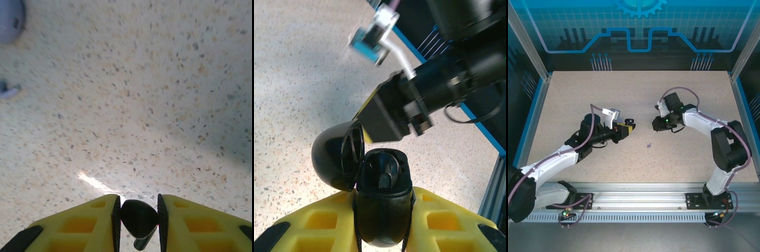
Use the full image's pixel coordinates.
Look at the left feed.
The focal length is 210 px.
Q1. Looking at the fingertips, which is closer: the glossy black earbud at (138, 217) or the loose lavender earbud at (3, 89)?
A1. the glossy black earbud

